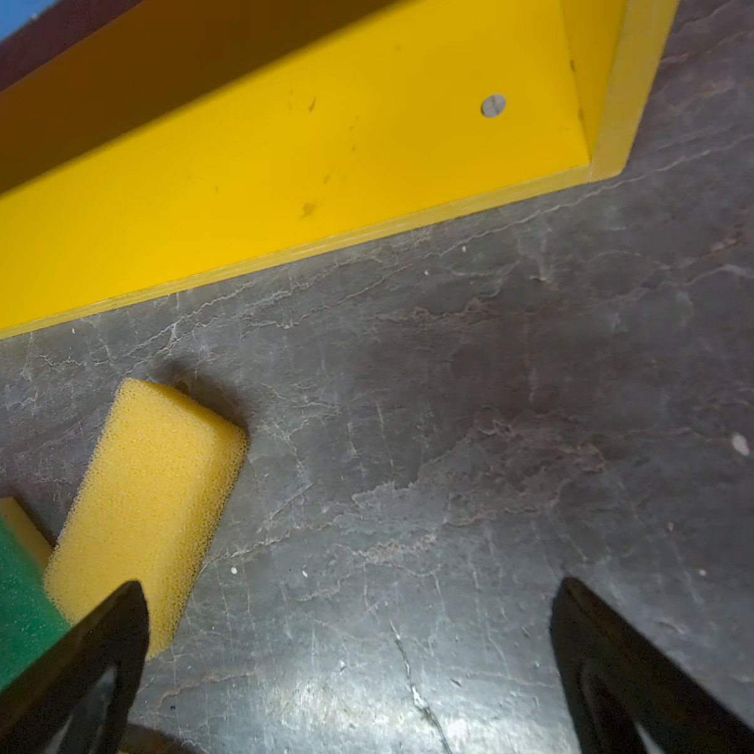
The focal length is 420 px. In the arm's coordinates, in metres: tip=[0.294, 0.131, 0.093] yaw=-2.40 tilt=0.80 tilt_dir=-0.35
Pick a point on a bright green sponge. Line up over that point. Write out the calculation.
Bright green sponge: pixel (0, 619)
Spot straight below the gripper: (434, 552)
Error right in the image ≈ -0.236 m
Error up in the image ≈ -0.048 m
Image right, in the arm's axes = (cos(yaw), sin(yaw)) = (cos(-2.40), sin(-2.40)) = (-0.737, -0.675)
Image up, in the arm's axes = (-sin(yaw), cos(yaw)) = (0.675, -0.737)
Move = error right × image right + error up × image up = -0.236 × (-0.737, -0.675) + (-0.048) × (0.675, -0.737) = (0.142, 0.195) m
Goal = tip + move = (0.294, 0.131) + (0.142, 0.195) = (0.436, 0.326) m
Distance to move = √(0.142² + 0.195²) = 0.241 m
Lined up before the move (within 0.02 m)? 0.241 ≥ 0.02, so no
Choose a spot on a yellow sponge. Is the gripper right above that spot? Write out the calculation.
Yellow sponge: pixel (168, 457)
Spot straight below the gripper: (434, 552)
Error right in the image ≈ -0.115 m
Error up in the image ≈ 0.034 m
Image right, in the arm's axes = (cos(yaw), sin(yaw)) = (cos(-2.40), sin(-2.40)) = (-0.737, -0.675)
Image up, in the arm's axes = (-sin(yaw), cos(yaw)) = (0.675, -0.737)
Move = error right × image right + error up × image up = -0.115 × (-0.737, -0.675) + 0.034 × (0.675, -0.737) = (0.108, 0.053) m
Goal = tip + move = (0.294, 0.131) + (0.108, 0.053) = (0.402, 0.184) m
Distance to move = √(0.108² + 0.053²) = 0.120 m
Lined up (within 0.02 m)? 0.120 ≥ 0.02, so no
